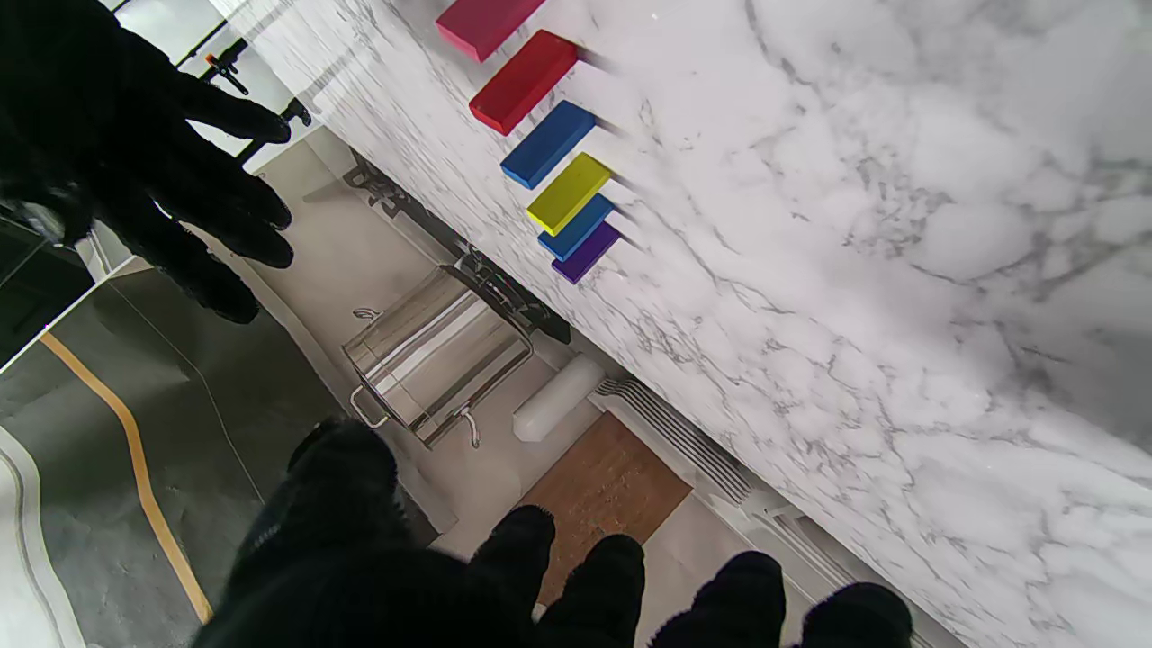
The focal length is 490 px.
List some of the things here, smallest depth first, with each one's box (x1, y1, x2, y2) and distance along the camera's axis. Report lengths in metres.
red block: [469, 30, 579, 136], 0.195 m
blue block: [501, 101, 596, 189], 0.226 m
yellow block: [526, 153, 612, 237], 0.254 m
blue block: [537, 194, 615, 263], 0.283 m
purple block: [552, 222, 620, 284], 0.304 m
white dish rack: [589, 378, 965, 648], 0.591 m
brown wooden board: [520, 412, 691, 605], 0.710 m
white paper roll: [512, 354, 606, 442], 0.764 m
stainless steel pot: [343, 266, 533, 447], 0.833 m

